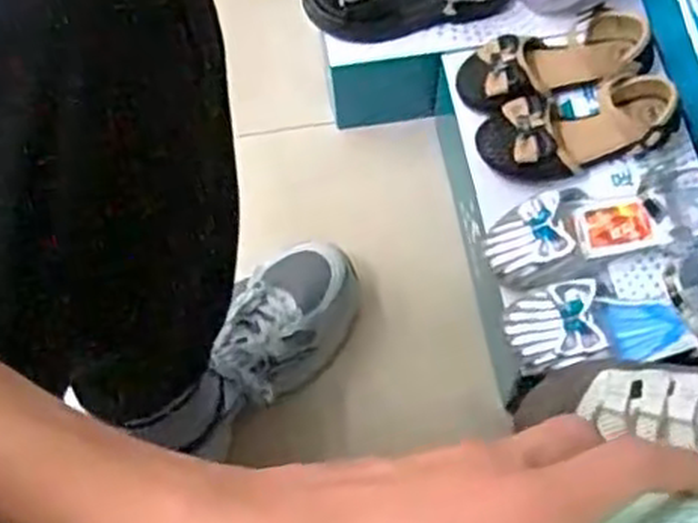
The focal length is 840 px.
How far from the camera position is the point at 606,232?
710 millimetres

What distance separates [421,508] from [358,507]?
0.02 meters

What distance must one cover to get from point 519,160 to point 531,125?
0.03m

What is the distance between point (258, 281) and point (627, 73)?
1.240ft

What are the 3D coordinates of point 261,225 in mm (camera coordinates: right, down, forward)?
(-96, -40, 924)

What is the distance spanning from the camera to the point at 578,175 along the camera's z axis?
2.434 feet

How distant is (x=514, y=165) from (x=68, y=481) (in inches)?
22.68

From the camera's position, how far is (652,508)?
0.28 metres

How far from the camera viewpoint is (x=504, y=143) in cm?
74.9

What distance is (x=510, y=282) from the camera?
2.295 ft

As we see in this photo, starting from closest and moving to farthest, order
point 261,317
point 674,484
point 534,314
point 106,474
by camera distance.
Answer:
point 106,474 < point 674,484 < point 534,314 < point 261,317

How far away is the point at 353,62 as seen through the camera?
0.84 metres

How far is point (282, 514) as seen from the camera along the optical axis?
238 mm

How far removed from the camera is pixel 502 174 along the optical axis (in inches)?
29.49

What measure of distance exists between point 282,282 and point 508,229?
0.21 m

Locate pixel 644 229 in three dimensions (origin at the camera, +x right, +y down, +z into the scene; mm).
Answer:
(245, -26, 699)

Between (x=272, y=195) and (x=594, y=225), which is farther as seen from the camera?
(x=272, y=195)

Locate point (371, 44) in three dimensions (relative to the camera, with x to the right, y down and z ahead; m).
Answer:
(0.023, -0.218, 0.844)

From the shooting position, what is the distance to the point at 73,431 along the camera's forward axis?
248 millimetres

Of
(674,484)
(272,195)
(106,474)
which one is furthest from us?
(272,195)

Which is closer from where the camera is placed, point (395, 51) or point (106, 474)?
point (106, 474)

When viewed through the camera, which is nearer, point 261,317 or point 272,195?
point 261,317

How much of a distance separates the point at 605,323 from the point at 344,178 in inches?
13.27
